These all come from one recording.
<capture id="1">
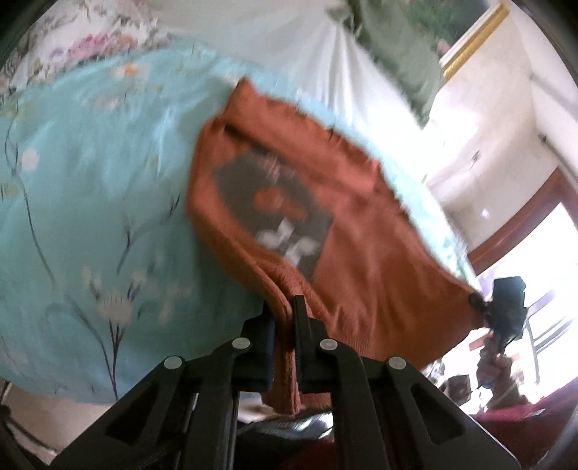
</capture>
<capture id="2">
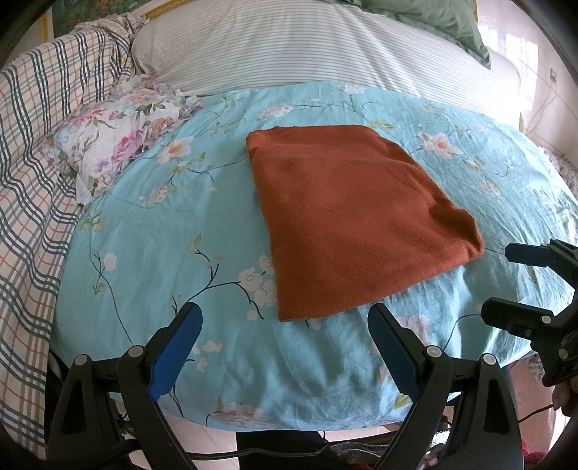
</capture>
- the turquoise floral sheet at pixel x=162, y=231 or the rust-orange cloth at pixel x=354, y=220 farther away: The turquoise floral sheet.
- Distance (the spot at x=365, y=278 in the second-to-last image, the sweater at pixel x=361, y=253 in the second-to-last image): 38 mm.
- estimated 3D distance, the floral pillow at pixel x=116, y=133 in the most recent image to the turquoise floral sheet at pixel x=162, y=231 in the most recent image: 339 mm.
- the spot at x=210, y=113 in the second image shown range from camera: 477 mm.
